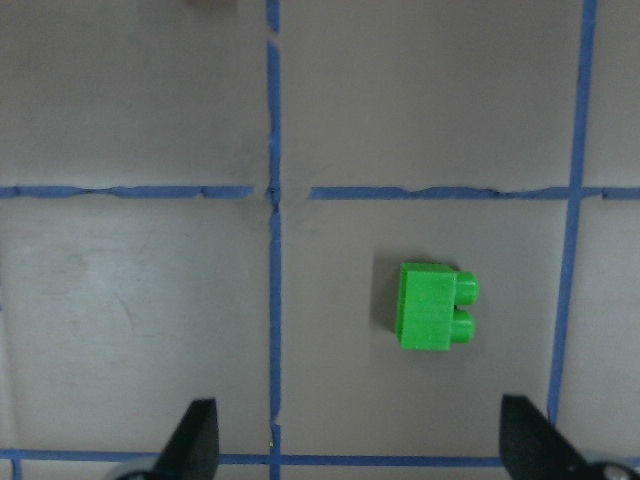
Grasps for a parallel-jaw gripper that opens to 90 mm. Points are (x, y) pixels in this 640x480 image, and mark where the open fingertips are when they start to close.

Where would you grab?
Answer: [[384, 299], [482, 303]]

